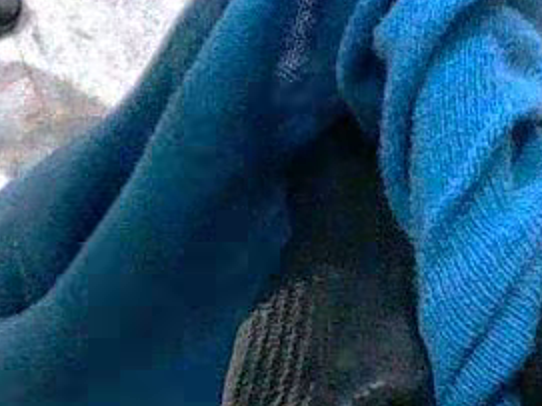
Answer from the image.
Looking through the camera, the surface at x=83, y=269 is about 0.100 metres away.
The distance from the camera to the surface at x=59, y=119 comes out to 0.827 metres.
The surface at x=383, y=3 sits 0.068 metres from the camera.
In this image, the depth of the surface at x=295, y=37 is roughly 0.078 metres.
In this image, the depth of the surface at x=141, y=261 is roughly 0.094 metres.
